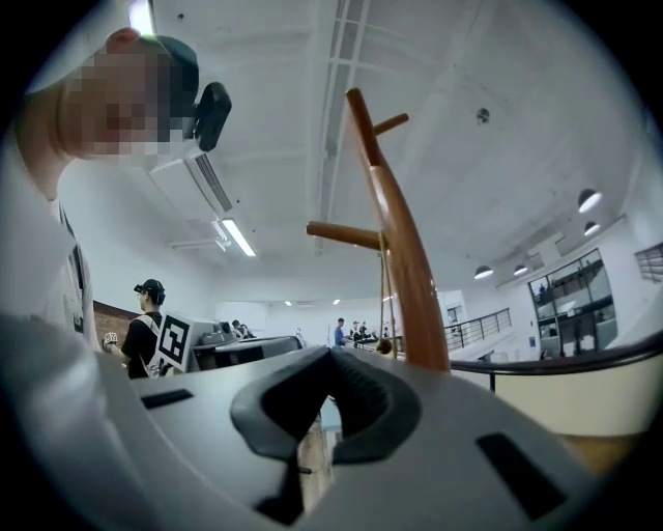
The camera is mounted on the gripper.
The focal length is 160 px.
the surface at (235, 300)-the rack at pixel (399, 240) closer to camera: rack at pixel (399, 240)
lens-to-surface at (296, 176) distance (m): 2.2
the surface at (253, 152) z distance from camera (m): 1.7
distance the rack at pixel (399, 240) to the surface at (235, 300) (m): 4.6
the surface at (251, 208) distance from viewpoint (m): 2.7
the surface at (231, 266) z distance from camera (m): 4.0
